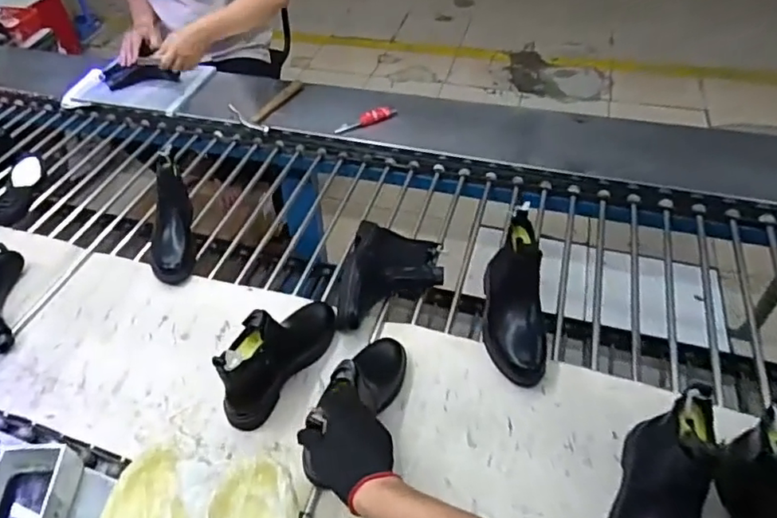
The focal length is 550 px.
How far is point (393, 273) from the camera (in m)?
0.952
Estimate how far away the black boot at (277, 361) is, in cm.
85.3
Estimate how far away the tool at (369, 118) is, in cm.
140.5
